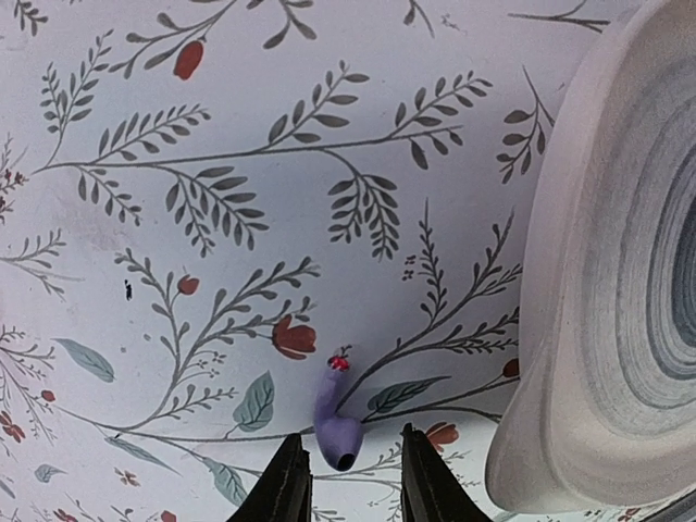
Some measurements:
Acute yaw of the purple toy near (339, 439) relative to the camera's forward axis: 7 degrees
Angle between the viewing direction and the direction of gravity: 13 degrees
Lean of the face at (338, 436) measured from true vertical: 79 degrees
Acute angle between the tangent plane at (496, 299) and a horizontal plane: 0 degrees
